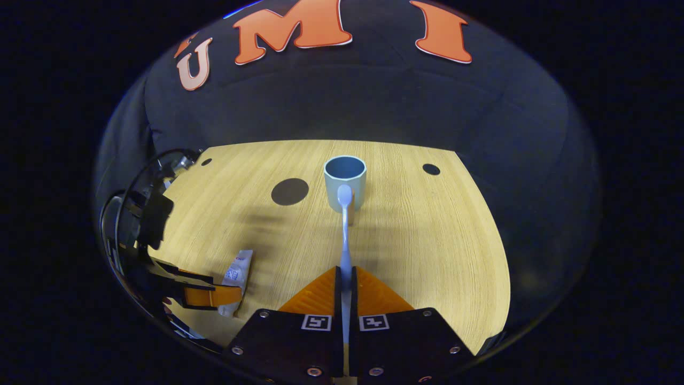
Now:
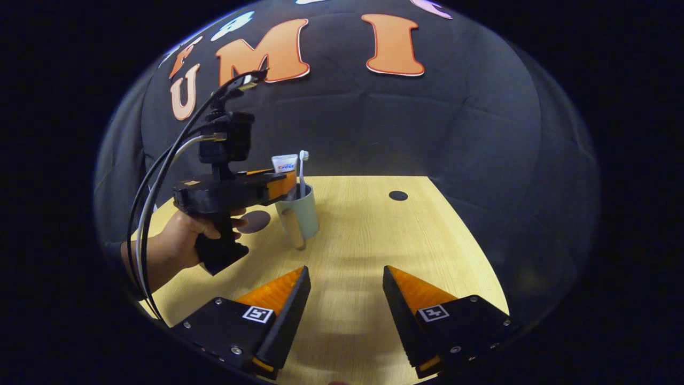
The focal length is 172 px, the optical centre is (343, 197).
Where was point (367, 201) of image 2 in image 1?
[403, 172]
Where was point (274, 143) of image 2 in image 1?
[304, 107]
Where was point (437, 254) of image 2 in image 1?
[465, 232]
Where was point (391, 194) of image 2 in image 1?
[424, 167]
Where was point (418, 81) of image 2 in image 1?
[465, 68]
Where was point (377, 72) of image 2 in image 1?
[425, 52]
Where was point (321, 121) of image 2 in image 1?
[361, 88]
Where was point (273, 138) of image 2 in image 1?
[303, 102]
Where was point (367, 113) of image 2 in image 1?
[410, 87]
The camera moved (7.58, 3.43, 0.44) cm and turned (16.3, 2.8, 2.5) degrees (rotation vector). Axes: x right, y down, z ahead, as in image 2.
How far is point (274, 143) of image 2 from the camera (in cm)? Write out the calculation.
In image 1: (304, 107)
Lens distortion: too large to triangulate
Depth: about 48.9 cm
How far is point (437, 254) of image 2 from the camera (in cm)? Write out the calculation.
In image 1: (465, 232)
Lens distortion: too large to triangulate
Depth: about 25.5 cm
